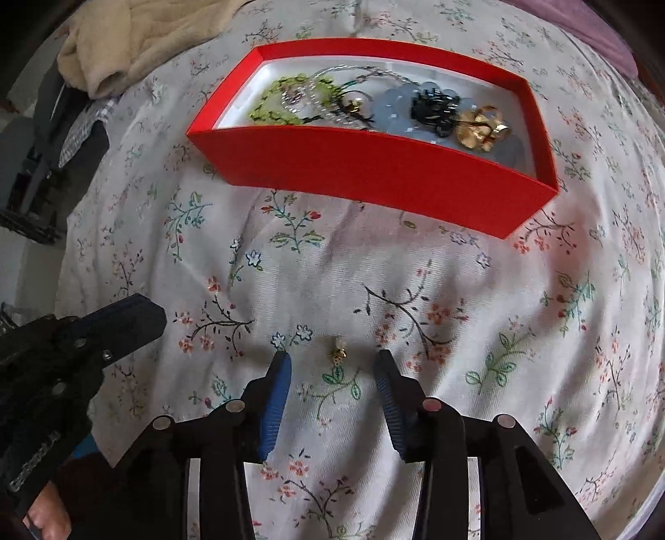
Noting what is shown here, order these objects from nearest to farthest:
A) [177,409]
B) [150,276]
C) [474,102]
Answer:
[474,102] → [177,409] → [150,276]

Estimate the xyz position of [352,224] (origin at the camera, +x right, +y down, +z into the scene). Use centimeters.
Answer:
(1.0, -3.6, 13.4)

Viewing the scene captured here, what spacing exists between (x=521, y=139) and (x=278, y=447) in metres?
0.210

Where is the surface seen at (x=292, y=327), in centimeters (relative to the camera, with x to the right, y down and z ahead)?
(-2.1, 1.9, 13.1)

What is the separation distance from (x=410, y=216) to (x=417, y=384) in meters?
0.086

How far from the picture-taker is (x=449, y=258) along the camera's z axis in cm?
12.0

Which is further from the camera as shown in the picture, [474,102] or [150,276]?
[150,276]

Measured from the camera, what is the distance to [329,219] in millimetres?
137

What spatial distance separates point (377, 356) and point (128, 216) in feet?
0.808

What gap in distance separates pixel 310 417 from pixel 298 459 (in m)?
0.028

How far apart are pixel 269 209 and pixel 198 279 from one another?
0.199 ft

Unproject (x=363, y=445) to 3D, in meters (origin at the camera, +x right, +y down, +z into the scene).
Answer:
(0.015, 0.079, 0.114)

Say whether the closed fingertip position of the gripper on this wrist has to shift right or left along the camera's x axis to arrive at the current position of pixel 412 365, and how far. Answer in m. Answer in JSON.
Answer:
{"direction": "right", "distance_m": 0.038}

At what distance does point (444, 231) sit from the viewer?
4.89 inches

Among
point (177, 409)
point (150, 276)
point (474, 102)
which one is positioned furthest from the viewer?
point (150, 276)

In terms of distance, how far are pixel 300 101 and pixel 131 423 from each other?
25.4 centimetres

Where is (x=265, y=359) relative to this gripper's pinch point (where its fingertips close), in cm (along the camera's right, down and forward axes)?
(-3.8, -0.1, 0.1)

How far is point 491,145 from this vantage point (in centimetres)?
9.2

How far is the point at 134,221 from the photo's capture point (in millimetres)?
173

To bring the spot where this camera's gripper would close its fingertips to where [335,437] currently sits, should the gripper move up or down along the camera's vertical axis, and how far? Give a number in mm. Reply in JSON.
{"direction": "down", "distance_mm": 39}

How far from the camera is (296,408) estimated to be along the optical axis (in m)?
0.125

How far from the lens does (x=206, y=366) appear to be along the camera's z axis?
0.439ft

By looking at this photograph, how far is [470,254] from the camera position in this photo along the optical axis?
119 millimetres

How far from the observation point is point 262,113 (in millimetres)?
112

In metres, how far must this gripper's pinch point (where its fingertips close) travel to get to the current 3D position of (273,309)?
0.043
